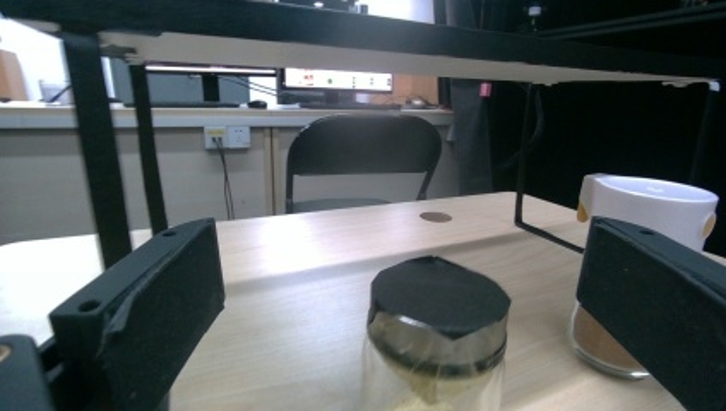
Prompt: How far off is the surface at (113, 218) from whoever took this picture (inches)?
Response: approx. 6.1 inches

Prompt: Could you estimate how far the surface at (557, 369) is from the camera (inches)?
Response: approx. 10.2 inches

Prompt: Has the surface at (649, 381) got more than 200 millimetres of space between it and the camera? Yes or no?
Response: yes

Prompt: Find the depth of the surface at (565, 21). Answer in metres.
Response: approx. 1.341 metres

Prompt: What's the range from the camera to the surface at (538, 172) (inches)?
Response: approx. 61.0 inches

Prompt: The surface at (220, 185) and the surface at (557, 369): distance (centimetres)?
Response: approx. 142.9 centimetres

